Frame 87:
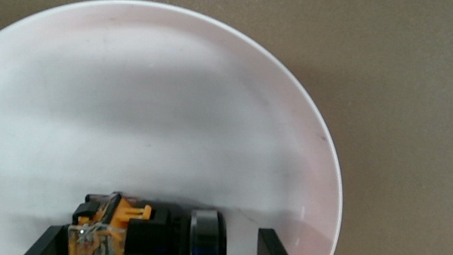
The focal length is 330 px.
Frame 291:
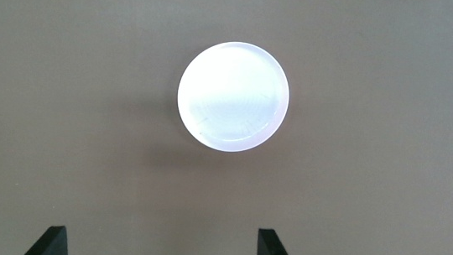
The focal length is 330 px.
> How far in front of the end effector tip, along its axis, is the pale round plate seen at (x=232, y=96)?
The pale round plate seen at (x=232, y=96): 15.8 in.
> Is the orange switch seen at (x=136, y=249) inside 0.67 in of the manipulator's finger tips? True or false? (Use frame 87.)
false
